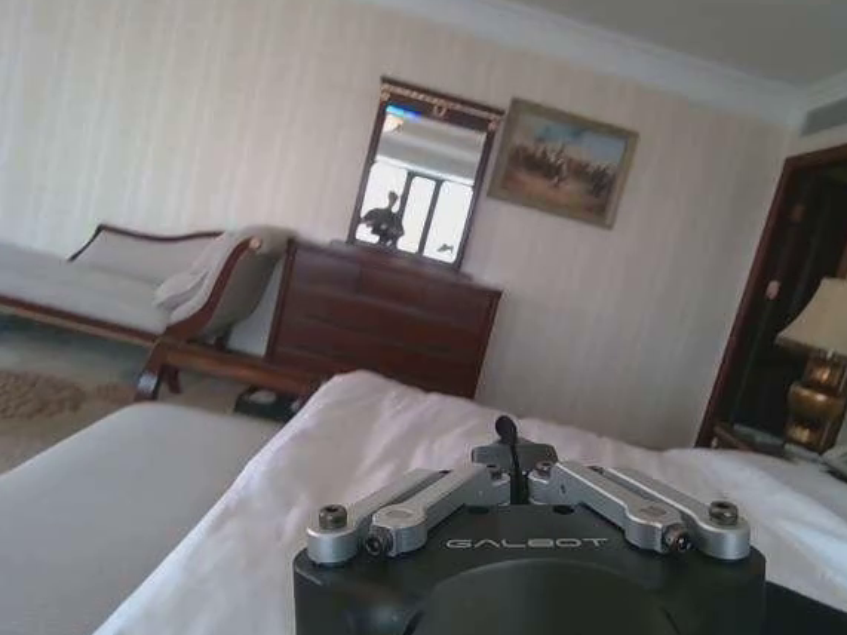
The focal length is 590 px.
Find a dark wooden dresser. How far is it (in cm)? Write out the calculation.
Location: (358, 306)
Edge pixels: (277, 298), (486, 342)
Size in the image = sqrt((486 - 277)^2 + (342 - 298)^2) = 214 px
Physical size ≈ 113.0 cm
Distance = focal length * physical size / size in the image = 590 * 113.0 / 214 = 311.5 cm
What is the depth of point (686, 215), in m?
3.643
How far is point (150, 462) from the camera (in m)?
1.242
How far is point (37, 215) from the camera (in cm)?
336.1
